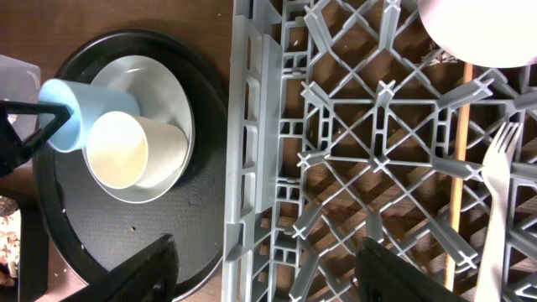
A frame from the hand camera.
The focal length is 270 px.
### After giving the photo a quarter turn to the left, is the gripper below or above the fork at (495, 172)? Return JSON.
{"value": "below"}

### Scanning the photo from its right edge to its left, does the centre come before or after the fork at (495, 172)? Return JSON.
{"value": "after"}

